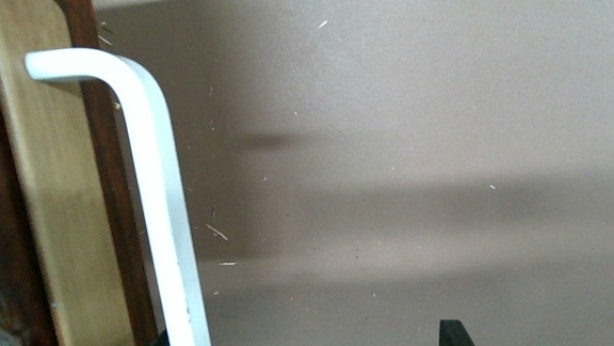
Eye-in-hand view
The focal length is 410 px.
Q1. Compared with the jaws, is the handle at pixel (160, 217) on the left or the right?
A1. Left

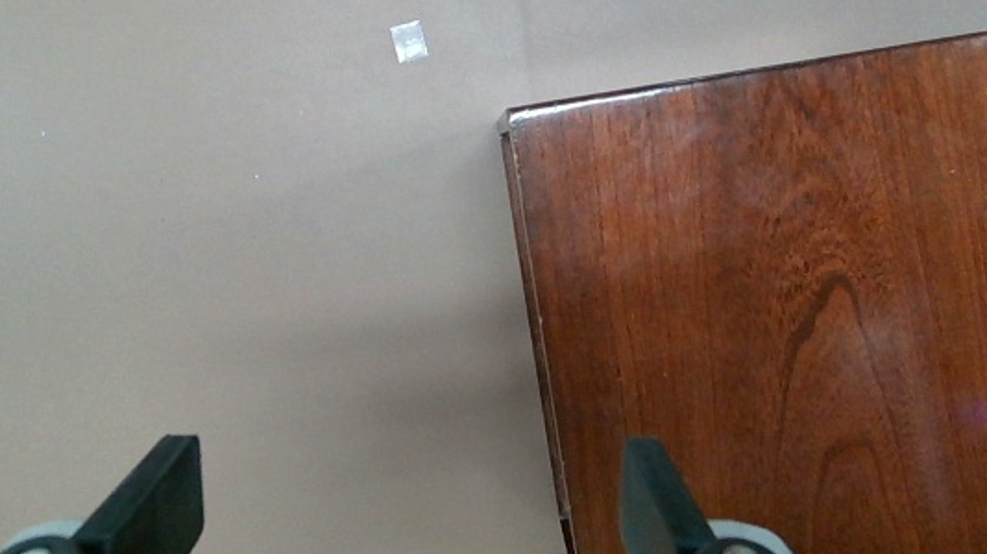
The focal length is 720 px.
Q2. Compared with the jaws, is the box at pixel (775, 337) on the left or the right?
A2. Right

